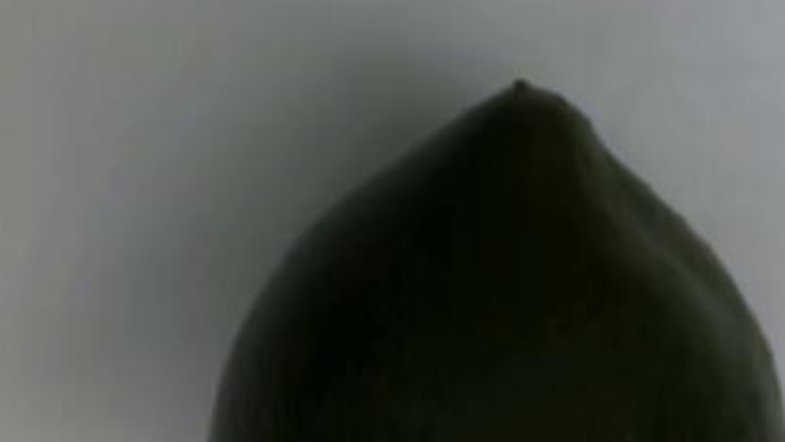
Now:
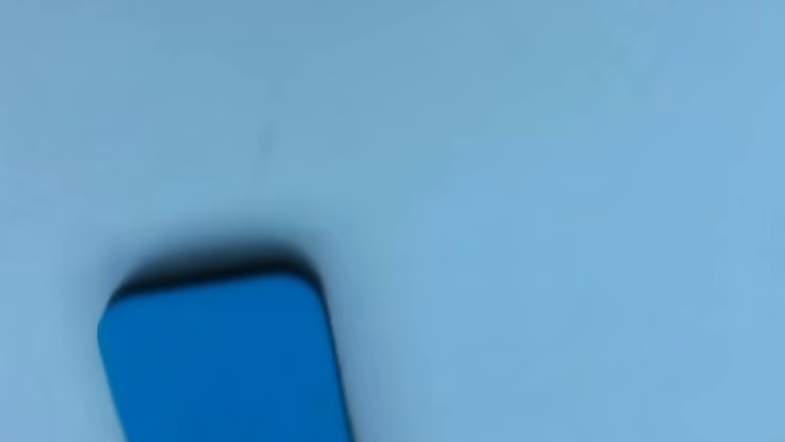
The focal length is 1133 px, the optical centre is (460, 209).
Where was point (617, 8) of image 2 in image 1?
out of view
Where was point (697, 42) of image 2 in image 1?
out of view
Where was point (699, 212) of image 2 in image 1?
out of view
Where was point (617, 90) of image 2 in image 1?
out of view
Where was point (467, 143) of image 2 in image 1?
out of view
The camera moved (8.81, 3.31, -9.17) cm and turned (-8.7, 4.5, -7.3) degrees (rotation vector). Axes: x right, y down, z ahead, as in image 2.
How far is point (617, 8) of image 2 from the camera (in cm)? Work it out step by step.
In image 1: out of view, so can't triangulate
Depth by eye: about 24.6 cm
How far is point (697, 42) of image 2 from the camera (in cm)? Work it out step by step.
In image 1: out of view, so can't triangulate
Depth by eye: about 25.1 cm
